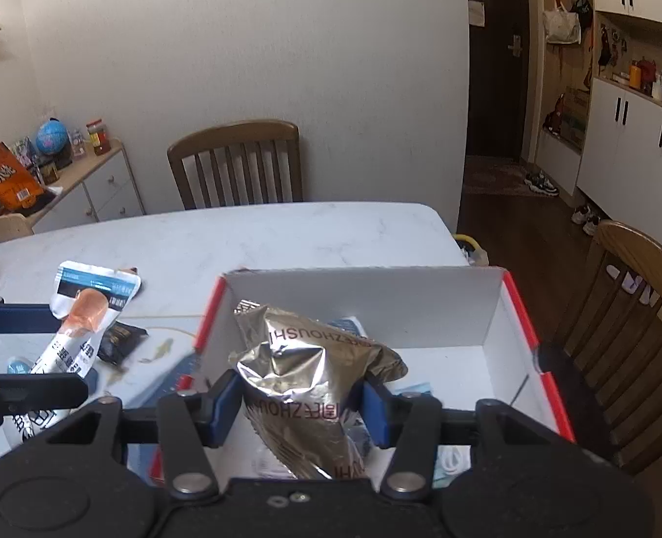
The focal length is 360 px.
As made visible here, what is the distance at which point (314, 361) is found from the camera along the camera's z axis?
130mm

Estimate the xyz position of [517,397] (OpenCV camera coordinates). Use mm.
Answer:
(169, 110, 279)

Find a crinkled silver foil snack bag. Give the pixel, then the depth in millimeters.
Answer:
(309, 375), 128 millimeters

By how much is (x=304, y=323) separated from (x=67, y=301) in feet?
0.467

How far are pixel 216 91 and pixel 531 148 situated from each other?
2.622 metres

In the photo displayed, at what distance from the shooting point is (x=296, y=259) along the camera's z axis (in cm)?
54.9

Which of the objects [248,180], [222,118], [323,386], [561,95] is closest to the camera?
[323,386]

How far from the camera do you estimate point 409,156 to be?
50.73 inches

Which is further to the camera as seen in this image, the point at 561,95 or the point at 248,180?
the point at 561,95

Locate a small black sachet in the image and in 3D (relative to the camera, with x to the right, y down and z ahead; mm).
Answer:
(121, 343), at (-259, 90, 391)

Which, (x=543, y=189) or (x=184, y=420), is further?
(x=543, y=189)

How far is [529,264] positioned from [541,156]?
1.400 metres

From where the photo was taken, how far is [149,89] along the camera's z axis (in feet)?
3.574

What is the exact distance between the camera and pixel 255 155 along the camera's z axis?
4.127 feet

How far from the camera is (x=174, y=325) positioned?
1.468 feet

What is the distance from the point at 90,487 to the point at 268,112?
1294mm

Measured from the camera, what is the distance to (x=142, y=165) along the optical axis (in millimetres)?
1270

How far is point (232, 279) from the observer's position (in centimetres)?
34.7

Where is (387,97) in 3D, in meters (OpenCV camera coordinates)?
(0.204, -0.595, 1.154)
